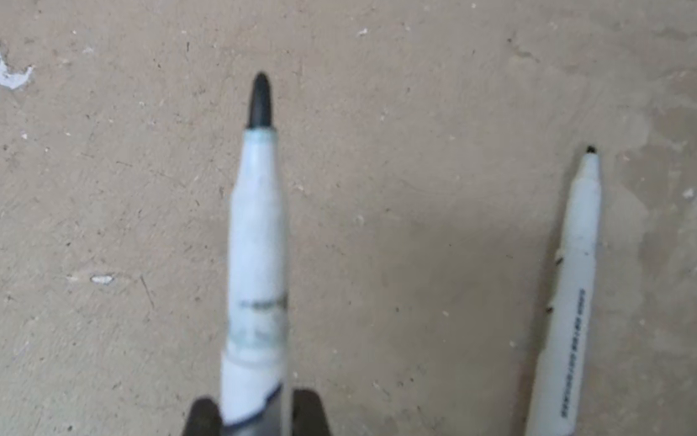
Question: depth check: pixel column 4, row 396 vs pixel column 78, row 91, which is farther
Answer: Pixel column 78, row 91

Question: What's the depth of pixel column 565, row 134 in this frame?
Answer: 193 millimeters

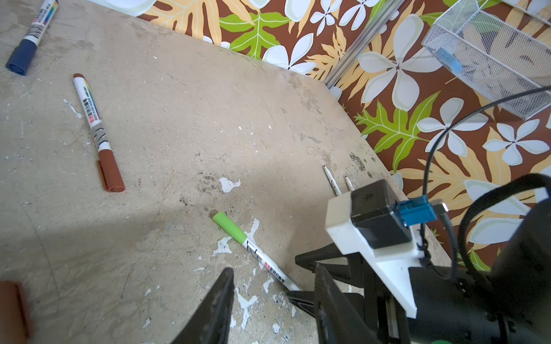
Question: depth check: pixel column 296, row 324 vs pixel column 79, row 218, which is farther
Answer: Pixel column 296, row 324

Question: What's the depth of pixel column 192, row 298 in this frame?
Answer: 170 millimeters

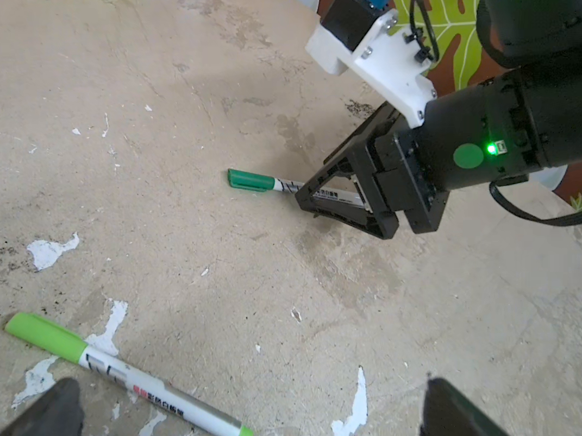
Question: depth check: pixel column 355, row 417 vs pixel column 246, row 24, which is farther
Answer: Pixel column 246, row 24

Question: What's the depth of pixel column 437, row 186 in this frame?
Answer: 248 millimeters

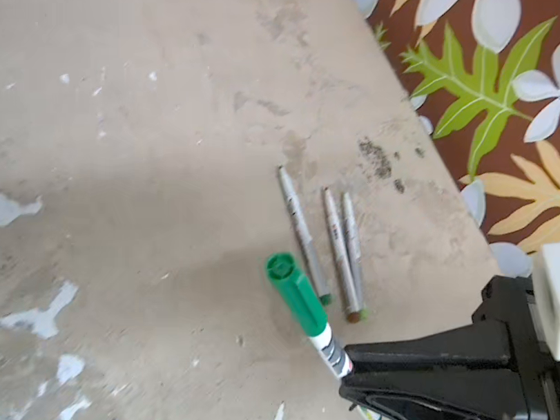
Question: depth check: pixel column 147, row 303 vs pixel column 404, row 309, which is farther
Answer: Pixel column 404, row 309

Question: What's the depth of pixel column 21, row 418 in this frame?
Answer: 269 millimeters

